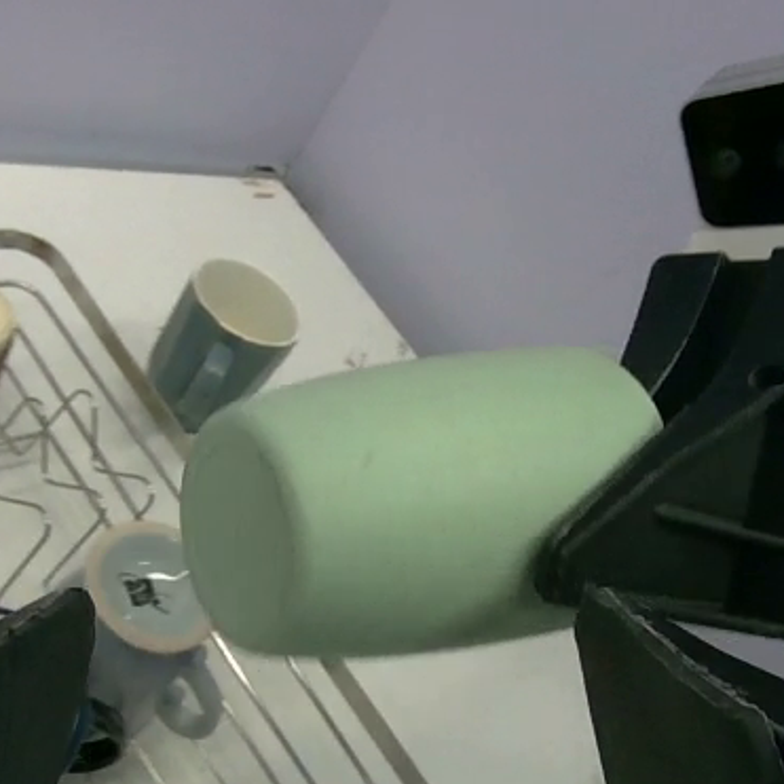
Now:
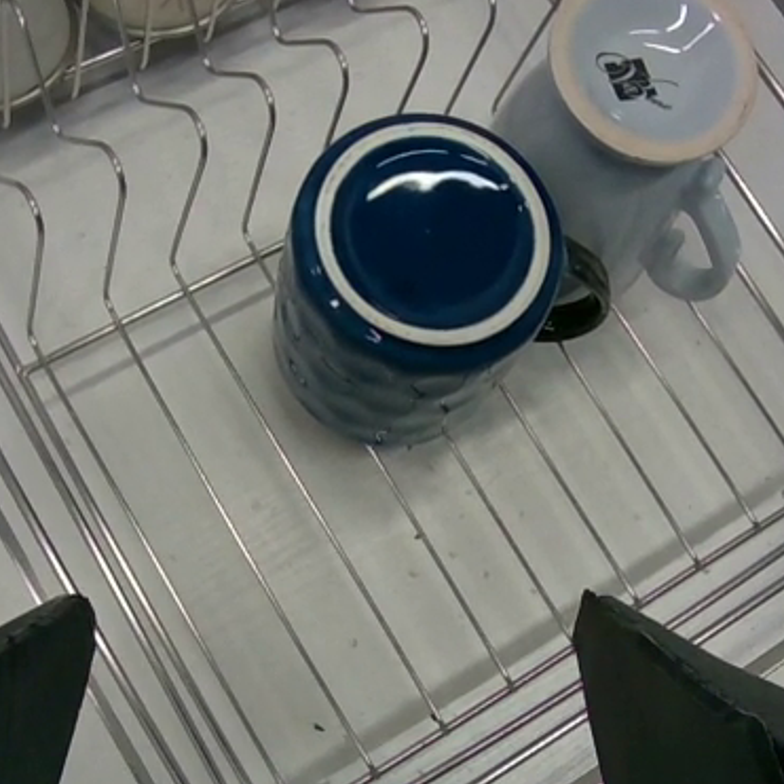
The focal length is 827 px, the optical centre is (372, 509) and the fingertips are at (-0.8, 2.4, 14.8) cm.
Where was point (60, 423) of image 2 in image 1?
out of view
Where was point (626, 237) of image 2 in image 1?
[141, 693]
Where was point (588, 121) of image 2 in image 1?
[110, 620]
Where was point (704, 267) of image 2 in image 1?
[199, 713]
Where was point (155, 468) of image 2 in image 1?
out of view
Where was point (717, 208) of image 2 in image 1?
[204, 675]
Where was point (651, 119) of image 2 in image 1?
[154, 620]
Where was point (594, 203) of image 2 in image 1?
[117, 671]
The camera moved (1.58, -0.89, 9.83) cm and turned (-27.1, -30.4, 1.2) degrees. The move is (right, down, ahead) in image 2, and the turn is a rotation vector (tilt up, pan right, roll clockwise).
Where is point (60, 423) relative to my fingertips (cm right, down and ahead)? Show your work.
In image 1: out of view, so can't triangulate
Depth by eye ≈ 32.8 cm
Right of the camera = (x - centre x) * depth / focal length = (60 - 372) * 32.8 / 827 = -12.4 cm
Down from the camera = (y - centre y) * depth / focal length = (423 - 509) * 32.8 / 827 = -3.4 cm
From the fingertips = (right, down, depth) - fingertips = (-12.4, -3.4, 32.8) - (-0.8, 2.4, 14.8) = (-11.6, -5.8, 18.0) cm
If I closed now, would that point be between the fingertips? no
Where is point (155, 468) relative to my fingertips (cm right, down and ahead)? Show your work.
In image 1: out of view, so can't triangulate
Depth by eye ≈ 32.8 cm
Right of the camera = (x - centre x) * depth / focal length = (155 - 372) * 32.8 / 827 = -8.6 cm
Down from the camera = (y - centre y) * depth / focal length = (468 - 509) * 32.8 / 827 = -1.6 cm
From the fingertips = (right, down, depth) - fingertips = (-8.6, -1.6, 32.8) - (-0.8, 2.4, 14.8) = (-7.8, -4.0, 18.0) cm
If I closed now, would that point be between the fingertips? no
